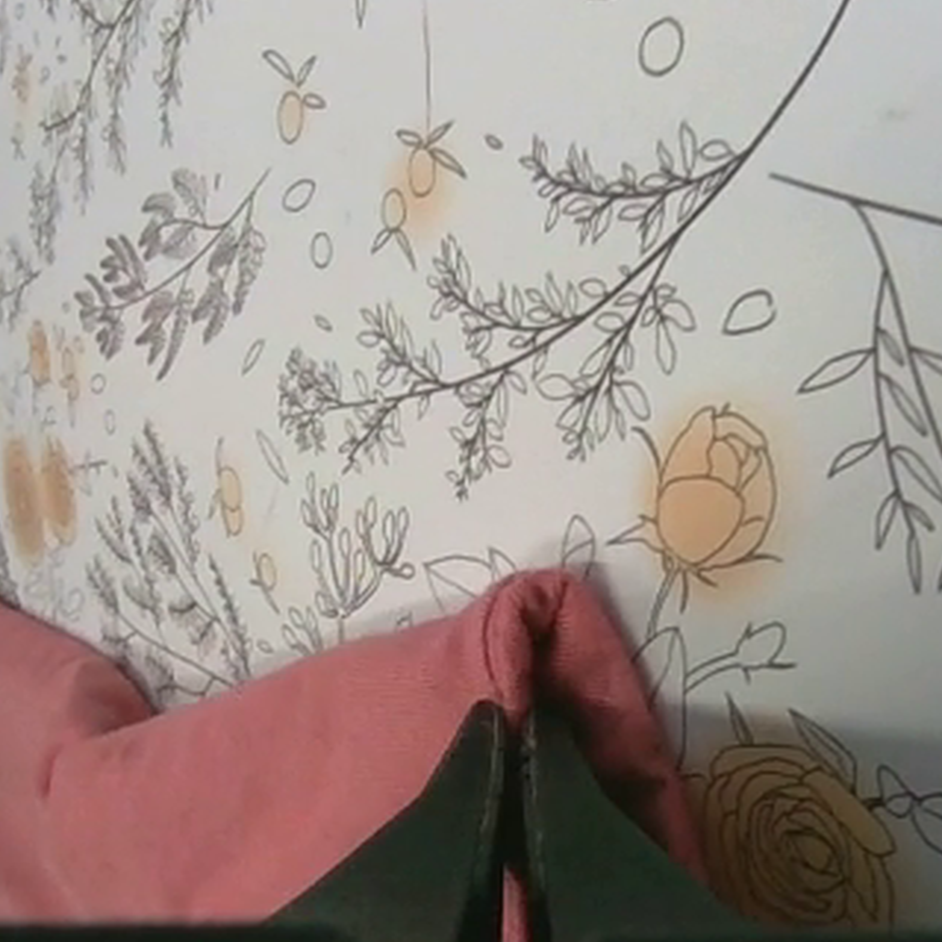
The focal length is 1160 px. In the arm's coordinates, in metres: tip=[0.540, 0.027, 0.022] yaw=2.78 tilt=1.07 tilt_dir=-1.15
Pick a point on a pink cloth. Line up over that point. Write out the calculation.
Pink cloth: pixel (157, 843)
Where the gripper would land: (552, 715)
Error right in the picture ~ -0.139 m
Error up in the picture ~ -0.066 m
Picture right, in the arm's axes = (cos(yaw), sin(yaw)) = (cos(2.78), sin(2.78)) = (-0.935, 0.354)
Picture up, in the arm's axes = (-sin(yaw), cos(yaw)) = (-0.354, -0.935)
Move = error right * picture right + error up * picture up = -0.139 * (-0.935, 0.354) + (-0.066) * (-0.354, -0.935) = (0.153, 0.013) m
Target = tip + move = (0.540, 0.027) + (0.153, 0.013) = (0.693, 0.040) m
Distance to move = sqrt(0.153**2 + 0.013**2) = 0.154 m
Lined up already (within 0.02 m)? 0.154 >= 0.02, so no
